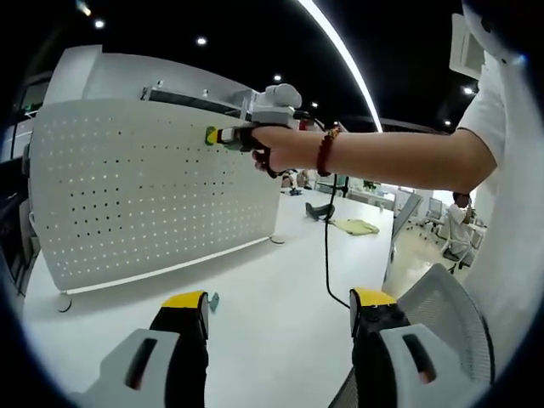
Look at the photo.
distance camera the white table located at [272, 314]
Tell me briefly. 0.300 m.
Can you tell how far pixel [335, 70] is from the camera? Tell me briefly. 2.435 m.
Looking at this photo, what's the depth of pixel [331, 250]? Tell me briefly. 0.616 m, roughly.
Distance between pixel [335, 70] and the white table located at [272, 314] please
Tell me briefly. Close to 3.627 m.
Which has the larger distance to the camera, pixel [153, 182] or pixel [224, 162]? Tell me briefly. Looks like pixel [224, 162].
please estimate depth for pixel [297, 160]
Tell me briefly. It's roughly 0.228 m from the lens.
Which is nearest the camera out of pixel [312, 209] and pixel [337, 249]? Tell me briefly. Closer: pixel [337, 249]
